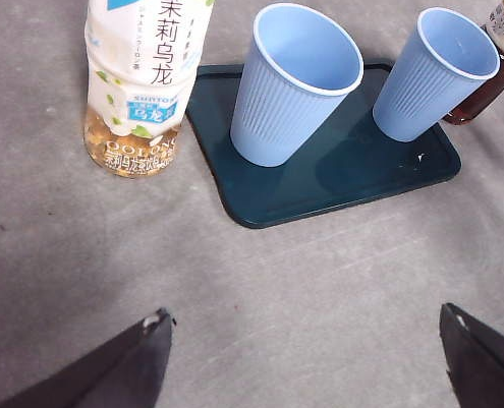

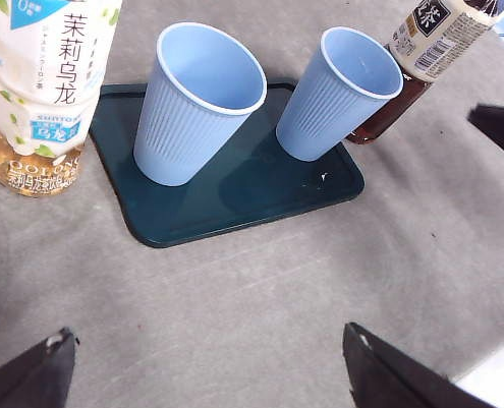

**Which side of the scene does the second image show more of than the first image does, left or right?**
right

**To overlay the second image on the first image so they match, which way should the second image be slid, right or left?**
right

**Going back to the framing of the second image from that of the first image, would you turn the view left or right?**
right

